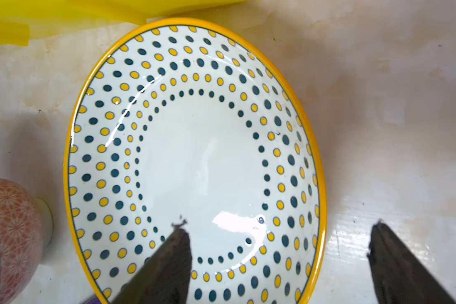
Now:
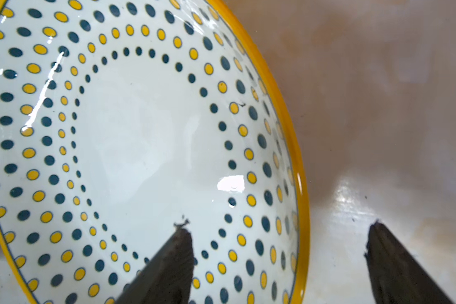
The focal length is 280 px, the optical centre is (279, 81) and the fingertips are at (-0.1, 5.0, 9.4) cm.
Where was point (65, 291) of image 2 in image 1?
[120, 281]
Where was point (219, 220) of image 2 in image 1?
[254, 222]
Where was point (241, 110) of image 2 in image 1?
[277, 138]
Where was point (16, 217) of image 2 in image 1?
[86, 218]
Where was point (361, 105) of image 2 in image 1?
[361, 137]
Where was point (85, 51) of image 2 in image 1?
[158, 90]
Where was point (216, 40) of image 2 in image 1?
[263, 89]
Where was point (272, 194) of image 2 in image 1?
[297, 198]
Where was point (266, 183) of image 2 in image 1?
[293, 191]
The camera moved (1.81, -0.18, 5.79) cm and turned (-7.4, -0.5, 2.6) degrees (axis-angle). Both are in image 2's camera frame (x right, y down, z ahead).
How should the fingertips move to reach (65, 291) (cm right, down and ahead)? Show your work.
Same point in image 1: (120, 281)
Lens distortion: small
Corrected for the turn = (120, 281) rotated by (7.4, 0.5, -2.6) degrees = (143, 236)
Parallax in x = 143 − 65 = 78 px
Pixels from centre = 143 − 279 = -136 px
Depth = (focal length × move right − pixels from centre × move ahead) ÷ parallax = (280 × 1.81 − (-136) × 5.79) ÷ 78 = (506.8 − (-787.44)) ÷ 78 = 1294.24 ÷ 78 = 16.6 cm
Right of the camera ≈ -12.7 cm
Down from the camera ≈ 11.8 cm
Offset = (right, down, depth) − fingertips = (-12.7, 11.8, 16.6) − (-0.1, 5.0, 9.4) = (-12.6, 6.8, 7.2) cm
Is that point where the fingertips would close? no
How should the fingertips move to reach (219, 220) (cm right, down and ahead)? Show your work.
Same point in image 1: (254, 222)
Lens distortion: small
Corrected for the turn = (254, 222) rotated by (7.4, 0.5, -2.6) degrees = (263, 180)
Parallax in x = 263 − 219 = 44 px
Pixels from centre = 263 − 279 = -16 px
Depth = (focal length × move right − pixels from centre × move ahead) ÷ parallax = (280 × 1.81 − (-16) × 5.79) ÷ 44 = (506.8 − (-92.64)) ÷ 44 = 599.44 ÷ 44 = 13.6 cm
Right of the camera ≈ -2.9 cm
Down from the camera ≈ 6.4 cm
Offset = (right, down, depth) − fingertips = (-2.9, 6.4, 13.6) − (-0.1, 5.0, 9.4) = (-2.8, 1.4, 4.2) cm
Is that point where the fingertips would close? no
